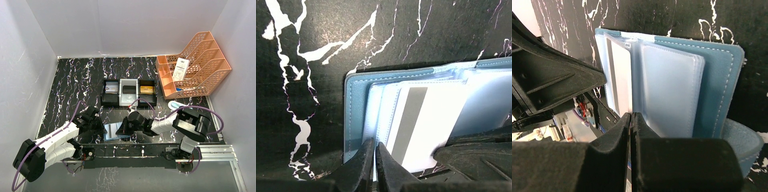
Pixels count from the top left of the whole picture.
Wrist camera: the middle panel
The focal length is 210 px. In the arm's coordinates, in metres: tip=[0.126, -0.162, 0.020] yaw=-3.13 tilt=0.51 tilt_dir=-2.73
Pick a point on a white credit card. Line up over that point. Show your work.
White credit card: pixel (434, 122)
Spot straight below the gripper: (369, 137)
Gap right in the picture ≈ 0.047 m
Gap up in the picture ≈ 0.006 m
Picture right, in the arm's axes = (cos(yaw), sin(yaw)) = (cos(-3.13), sin(-3.13)) = (-1.000, -0.012)
Picture up, in the arm's axes = (-sin(yaw), cos(yaw)) = (0.012, -1.000)
Move = gap right · picture right + gap up · picture up = 0.047 · (-1.000, -0.012) + 0.006 · (0.012, -1.000) = (-0.047, -0.007) m
New position = tip + move = (0.126, -0.162) + (-0.047, -0.007) = (0.079, -0.169) m
Distance to move = √((-0.047)² + (-0.007)²) = 0.048 m
Lined up to begin with (within 0.02 m)? 0.048 ≥ 0.02, so no
